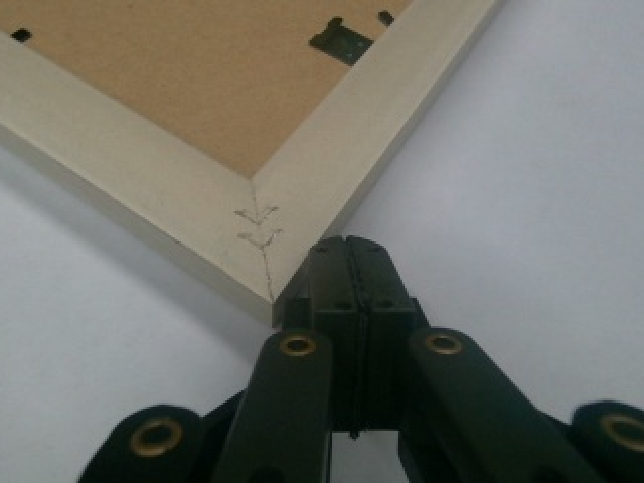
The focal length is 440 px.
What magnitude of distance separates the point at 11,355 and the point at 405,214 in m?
0.106

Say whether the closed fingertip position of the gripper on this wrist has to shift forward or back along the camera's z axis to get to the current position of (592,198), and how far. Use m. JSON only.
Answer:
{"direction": "forward", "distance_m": 0.026}

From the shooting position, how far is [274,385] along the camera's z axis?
0.060 m

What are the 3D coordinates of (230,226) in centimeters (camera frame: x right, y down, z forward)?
(-2.0, -0.3, 9.5)

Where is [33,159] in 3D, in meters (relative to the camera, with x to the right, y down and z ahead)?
(-0.069, -0.019, 0.101)

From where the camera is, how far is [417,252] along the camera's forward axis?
122 millimetres

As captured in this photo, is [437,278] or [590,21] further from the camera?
[590,21]

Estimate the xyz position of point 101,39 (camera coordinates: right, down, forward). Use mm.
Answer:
(-68, -62, 130)

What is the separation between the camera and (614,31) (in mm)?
181

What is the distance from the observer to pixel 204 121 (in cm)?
11.8

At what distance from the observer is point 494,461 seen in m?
0.049

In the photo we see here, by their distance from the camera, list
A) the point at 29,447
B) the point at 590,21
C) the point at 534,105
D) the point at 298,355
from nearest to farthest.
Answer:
the point at 298,355
the point at 29,447
the point at 534,105
the point at 590,21

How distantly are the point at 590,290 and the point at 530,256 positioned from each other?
1.8 centimetres

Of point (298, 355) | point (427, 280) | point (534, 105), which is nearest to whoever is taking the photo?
point (298, 355)

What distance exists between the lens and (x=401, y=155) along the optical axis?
13.0cm

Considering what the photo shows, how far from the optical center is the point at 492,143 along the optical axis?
14.4 cm

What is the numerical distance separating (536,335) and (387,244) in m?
0.045

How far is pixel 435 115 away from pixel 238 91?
0.207ft

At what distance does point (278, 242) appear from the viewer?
0.094 meters

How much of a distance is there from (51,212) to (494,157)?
126 millimetres

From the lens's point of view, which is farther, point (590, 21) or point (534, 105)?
point (590, 21)

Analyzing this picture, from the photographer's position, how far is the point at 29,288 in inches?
4.05

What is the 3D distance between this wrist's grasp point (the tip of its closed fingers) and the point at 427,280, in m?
0.025

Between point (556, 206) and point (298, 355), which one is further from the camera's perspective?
point (556, 206)

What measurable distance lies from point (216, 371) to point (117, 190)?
4.6cm

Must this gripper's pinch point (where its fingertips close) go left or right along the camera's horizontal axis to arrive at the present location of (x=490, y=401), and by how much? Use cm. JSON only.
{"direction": "right", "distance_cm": 1.8}

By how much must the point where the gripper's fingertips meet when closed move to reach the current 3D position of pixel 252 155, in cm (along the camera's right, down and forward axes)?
(-2.2, -3.1, 0.1)
